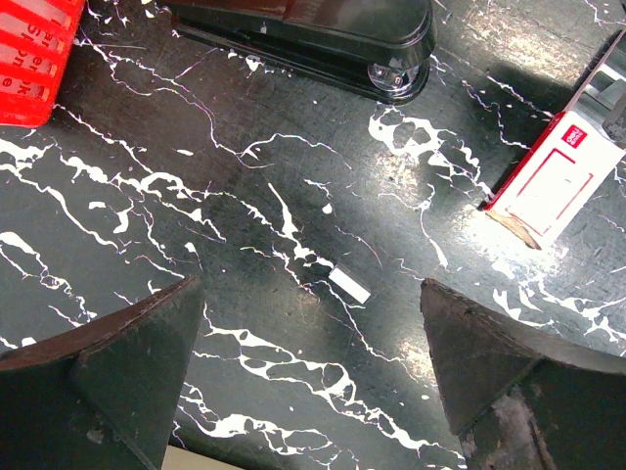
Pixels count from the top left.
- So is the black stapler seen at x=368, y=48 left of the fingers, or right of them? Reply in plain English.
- The black stapler seen at x=368, y=48? right.
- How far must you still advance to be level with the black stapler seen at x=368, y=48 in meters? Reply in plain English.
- 0.086 m from the fingertips.
